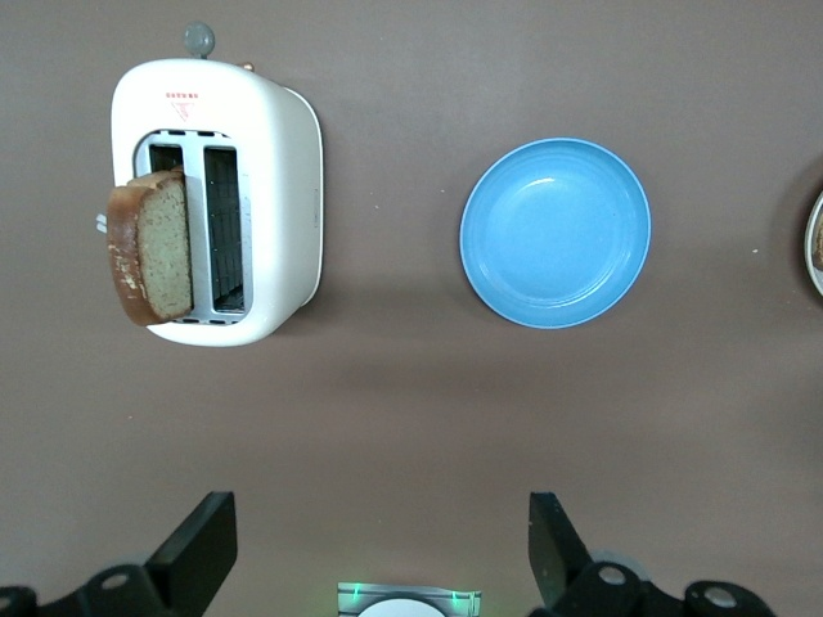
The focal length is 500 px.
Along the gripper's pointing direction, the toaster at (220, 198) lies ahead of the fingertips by 25.0 centimeters.
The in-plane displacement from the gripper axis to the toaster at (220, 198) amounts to 14.8 centimeters left and 13.4 centimeters up.
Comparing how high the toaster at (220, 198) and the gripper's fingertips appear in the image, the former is higher.
